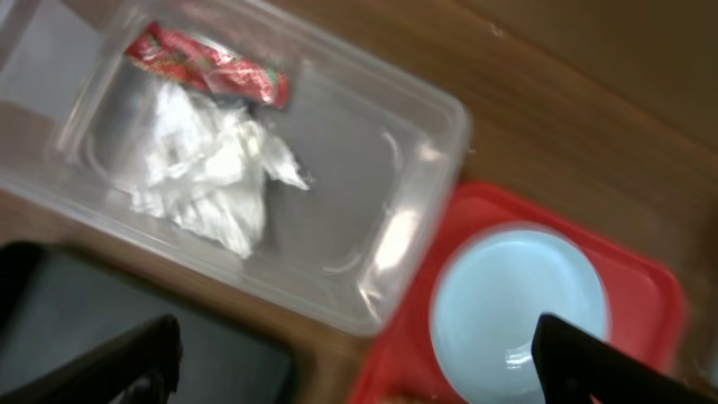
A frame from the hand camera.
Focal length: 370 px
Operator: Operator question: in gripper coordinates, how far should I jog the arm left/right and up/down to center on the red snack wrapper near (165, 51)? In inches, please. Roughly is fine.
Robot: left: 7 inches / up: 2 inches
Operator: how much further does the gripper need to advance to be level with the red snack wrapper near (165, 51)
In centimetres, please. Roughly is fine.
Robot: 28 centimetres
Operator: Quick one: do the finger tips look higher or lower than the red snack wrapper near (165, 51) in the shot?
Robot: lower
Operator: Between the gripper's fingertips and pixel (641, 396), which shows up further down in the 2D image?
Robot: pixel (641, 396)
